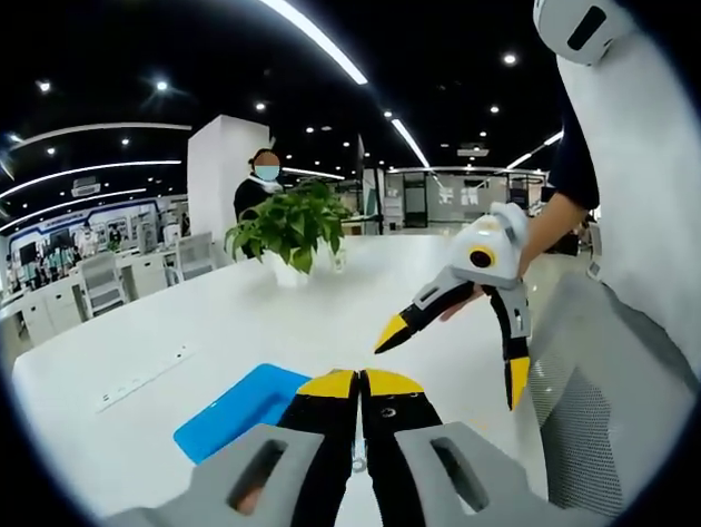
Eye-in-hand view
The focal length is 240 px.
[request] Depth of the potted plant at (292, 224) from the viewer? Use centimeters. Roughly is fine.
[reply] 60 centimeters or so.
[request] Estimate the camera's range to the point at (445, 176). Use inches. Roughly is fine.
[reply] That's 207 inches.
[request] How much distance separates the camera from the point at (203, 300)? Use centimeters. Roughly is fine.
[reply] I'd say 65 centimeters.
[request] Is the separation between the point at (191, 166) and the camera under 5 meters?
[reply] yes
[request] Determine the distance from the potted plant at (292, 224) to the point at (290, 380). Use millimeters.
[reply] My estimate is 432 millimeters.
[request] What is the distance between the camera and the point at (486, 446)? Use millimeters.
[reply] It's about 43 millimeters away.
